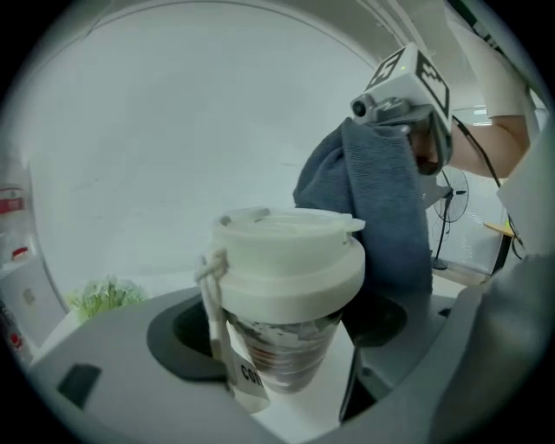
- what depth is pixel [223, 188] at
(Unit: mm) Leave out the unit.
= 364
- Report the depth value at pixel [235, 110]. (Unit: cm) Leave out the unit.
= 32.7
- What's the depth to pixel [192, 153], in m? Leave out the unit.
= 0.309
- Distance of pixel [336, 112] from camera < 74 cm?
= yes
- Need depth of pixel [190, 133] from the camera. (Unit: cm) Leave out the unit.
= 29.5
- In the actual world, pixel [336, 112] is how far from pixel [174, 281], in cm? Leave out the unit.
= 88.1
